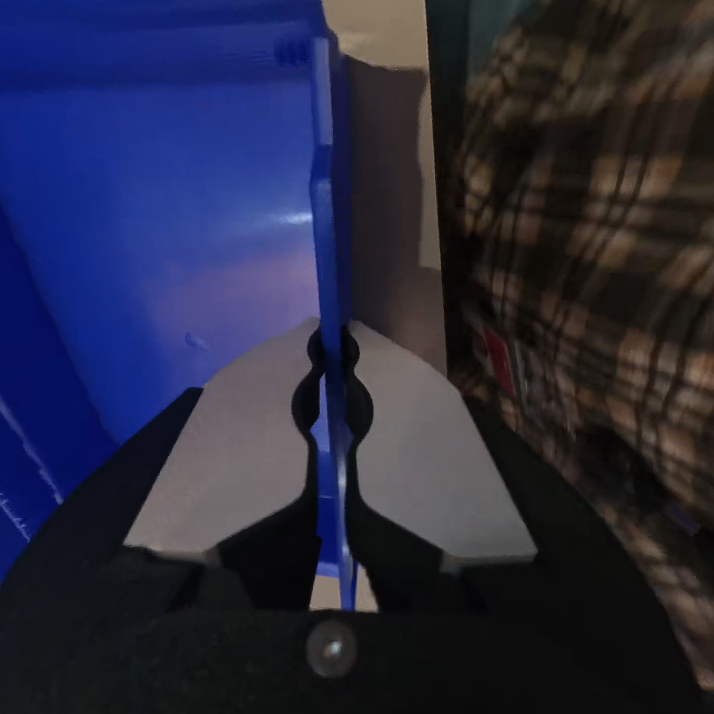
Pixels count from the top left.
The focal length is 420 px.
The depth of the spot at pixel (325, 84) is 10.2 cm.
The depth of the spot at pixel (709, 388) is 16.3 cm.
The depth of the spot at pixel (696, 471) is 17.6 cm.
The depth of the spot at pixel (521, 441) is 8.5 cm.
The depth of the spot at pixel (556, 234) is 22.3 cm.
The depth of the spot at pixel (577, 710) is 4.6 cm.
The distance of the spot at pixel (709, 388) from the spot at pixel (696, 471) is about 3.7 cm.
